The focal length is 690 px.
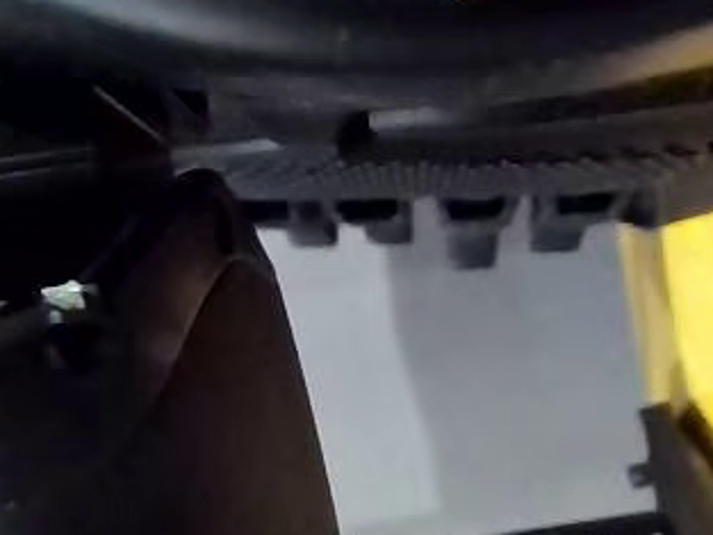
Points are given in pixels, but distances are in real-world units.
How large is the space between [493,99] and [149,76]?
0.03 m

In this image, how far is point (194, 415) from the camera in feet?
0.21

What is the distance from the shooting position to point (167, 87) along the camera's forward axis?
65 mm

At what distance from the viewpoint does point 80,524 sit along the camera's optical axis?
52 millimetres

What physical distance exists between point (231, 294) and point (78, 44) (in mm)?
28

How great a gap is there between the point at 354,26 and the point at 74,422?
38mm

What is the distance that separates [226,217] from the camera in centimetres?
7.6

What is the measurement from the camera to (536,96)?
0.06m

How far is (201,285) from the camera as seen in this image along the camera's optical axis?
2.68 inches

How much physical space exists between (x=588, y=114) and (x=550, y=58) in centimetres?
1.5

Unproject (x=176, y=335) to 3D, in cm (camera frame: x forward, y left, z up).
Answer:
(6.2, 1.6, -0.6)

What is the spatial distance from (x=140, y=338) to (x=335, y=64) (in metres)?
0.03

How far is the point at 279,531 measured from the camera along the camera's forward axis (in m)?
0.07

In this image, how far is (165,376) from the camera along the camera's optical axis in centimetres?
6.0

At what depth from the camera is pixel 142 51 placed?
0.06 m

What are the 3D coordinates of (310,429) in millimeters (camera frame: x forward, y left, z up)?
(86, 6, -21)

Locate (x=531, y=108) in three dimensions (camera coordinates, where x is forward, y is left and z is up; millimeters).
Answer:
(71, -18, 16)
